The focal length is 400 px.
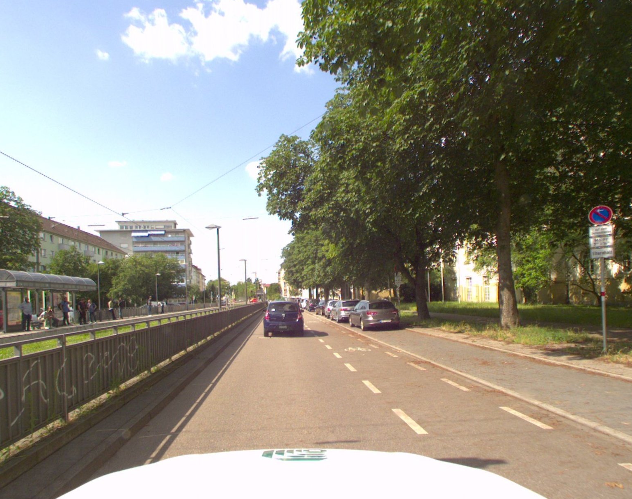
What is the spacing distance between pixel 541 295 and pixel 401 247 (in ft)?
73.2

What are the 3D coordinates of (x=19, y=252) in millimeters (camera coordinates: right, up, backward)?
(-25488, -232, -32595)

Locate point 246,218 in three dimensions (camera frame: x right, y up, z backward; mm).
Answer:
(-5903, 2390, -32911)

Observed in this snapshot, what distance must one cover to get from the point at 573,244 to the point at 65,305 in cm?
4094

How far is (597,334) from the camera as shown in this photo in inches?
460

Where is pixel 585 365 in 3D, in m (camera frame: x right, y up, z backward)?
(5.31, -2.29, -8.09)

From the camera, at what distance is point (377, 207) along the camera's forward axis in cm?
1542

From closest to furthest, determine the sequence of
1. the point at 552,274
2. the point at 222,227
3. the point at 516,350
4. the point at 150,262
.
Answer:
the point at 516,350 → the point at 222,227 → the point at 552,274 → the point at 150,262

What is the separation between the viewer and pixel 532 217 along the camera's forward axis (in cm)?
2170

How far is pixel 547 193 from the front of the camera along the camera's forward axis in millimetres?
17779

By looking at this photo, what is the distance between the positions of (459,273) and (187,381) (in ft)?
176

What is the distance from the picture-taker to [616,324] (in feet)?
48.4

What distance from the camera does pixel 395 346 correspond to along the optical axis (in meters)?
12.4

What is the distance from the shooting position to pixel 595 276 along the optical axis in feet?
105

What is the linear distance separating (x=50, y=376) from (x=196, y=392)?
2.98m

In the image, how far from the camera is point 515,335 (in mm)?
12709

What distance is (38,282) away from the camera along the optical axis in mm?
19361

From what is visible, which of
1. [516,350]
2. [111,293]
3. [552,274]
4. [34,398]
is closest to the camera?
[34,398]

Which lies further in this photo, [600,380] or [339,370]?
[339,370]

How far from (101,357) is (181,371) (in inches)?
113

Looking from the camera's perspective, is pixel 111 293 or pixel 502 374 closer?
pixel 502 374

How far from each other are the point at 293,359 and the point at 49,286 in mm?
17330

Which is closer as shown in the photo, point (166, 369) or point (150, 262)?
point (166, 369)
